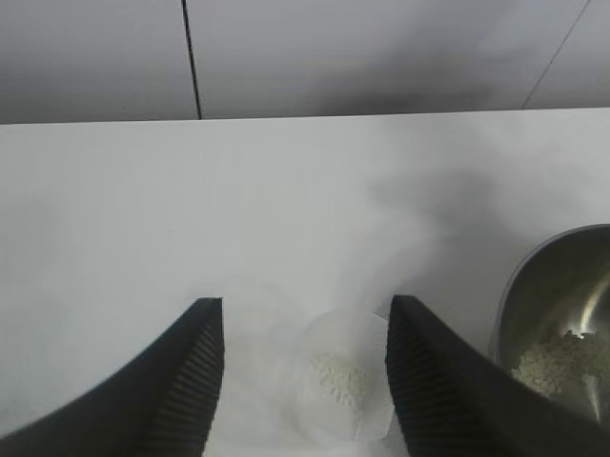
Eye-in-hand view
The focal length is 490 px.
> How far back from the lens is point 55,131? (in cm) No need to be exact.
43 cm.
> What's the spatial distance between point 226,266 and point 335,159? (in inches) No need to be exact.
6 in.
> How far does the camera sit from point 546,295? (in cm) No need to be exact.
34 cm.
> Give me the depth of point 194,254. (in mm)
378 mm.
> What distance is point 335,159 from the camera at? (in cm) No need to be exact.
45 cm.
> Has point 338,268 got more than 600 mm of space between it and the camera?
No.
